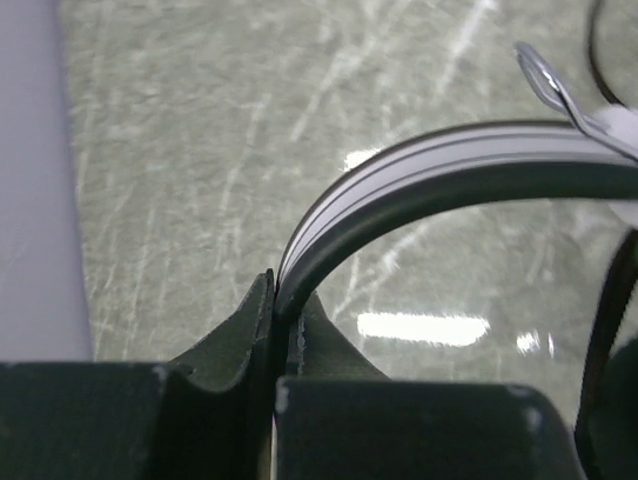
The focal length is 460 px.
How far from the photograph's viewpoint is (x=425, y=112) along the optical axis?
0.34 metres

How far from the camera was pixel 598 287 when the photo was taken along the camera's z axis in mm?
296

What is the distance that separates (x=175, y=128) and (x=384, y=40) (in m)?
0.23

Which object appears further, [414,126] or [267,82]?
[267,82]

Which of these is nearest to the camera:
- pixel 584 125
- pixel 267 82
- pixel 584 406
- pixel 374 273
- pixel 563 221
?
pixel 584 125

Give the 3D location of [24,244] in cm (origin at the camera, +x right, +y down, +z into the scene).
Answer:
(-33.0, 0.5, 50.3)

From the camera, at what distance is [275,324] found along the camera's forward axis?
4.21 inches

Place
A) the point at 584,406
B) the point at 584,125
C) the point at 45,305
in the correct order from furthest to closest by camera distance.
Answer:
the point at 45,305 > the point at 584,406 > the point at 584,125

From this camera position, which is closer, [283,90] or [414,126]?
[414,126]

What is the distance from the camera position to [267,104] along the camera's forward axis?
1.317 feet

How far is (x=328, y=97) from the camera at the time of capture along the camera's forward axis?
37.2cm

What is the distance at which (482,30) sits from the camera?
1.023ft

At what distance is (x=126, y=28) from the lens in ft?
1.56

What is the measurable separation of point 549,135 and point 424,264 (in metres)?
0.26

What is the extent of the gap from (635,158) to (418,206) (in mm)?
43

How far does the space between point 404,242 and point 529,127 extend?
0.26 m

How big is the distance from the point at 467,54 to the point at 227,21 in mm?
220

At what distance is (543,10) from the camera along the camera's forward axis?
0.29 metres

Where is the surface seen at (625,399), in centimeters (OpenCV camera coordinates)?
(10.9, 5.6, 16.5)

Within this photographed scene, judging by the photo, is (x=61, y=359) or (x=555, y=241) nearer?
(x=555, y=241)

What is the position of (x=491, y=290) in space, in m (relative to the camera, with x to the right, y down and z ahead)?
(0.122, 0.035, 0.328)

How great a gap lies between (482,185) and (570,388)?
282 millimetres

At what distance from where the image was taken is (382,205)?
97 millimetres
